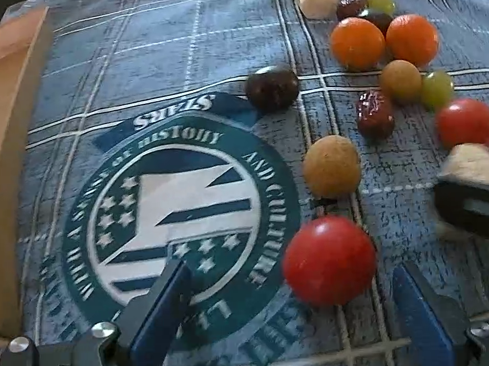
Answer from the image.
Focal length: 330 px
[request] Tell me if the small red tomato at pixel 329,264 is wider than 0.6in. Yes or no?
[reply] yes
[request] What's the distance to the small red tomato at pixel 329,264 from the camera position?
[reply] 10.3cm
